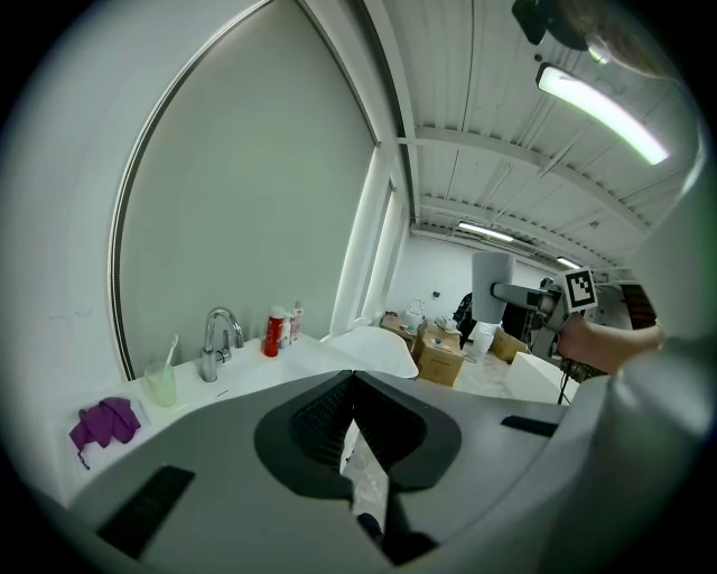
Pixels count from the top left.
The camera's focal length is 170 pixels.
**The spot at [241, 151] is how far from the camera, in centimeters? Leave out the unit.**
44.5

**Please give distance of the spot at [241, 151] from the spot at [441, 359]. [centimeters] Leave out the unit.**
251.5

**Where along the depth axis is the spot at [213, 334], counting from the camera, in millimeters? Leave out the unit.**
371

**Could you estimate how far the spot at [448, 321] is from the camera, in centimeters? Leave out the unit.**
231.7

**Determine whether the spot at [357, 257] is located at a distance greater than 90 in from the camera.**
No.

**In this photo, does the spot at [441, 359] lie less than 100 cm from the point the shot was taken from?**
No.

